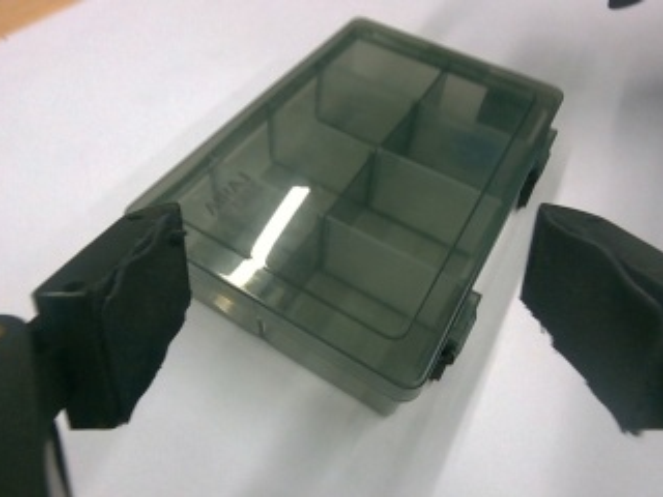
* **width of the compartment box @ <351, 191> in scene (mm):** 136
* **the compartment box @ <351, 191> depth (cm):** 21.3
